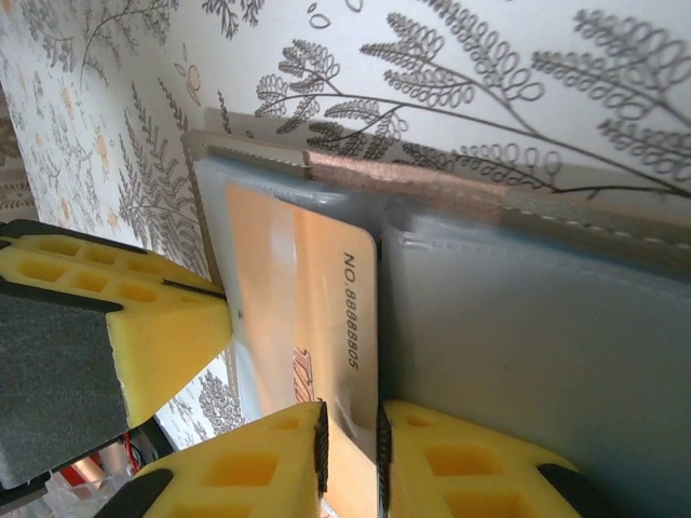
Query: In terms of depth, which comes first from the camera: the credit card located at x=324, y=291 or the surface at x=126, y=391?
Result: credit card located at x=324, y=291
